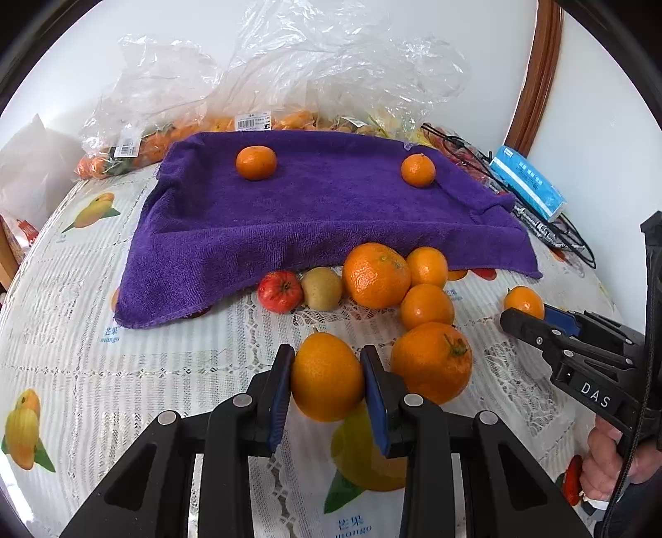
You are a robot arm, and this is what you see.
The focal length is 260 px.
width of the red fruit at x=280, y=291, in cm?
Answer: roughly 2.5 cm
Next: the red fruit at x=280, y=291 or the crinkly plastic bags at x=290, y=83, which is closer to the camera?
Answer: Should be the red fruit.
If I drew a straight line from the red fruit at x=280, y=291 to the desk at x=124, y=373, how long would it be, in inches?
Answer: Somewhere around 4.2 in.
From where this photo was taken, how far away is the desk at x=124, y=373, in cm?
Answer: 10.4 cm from the camera.
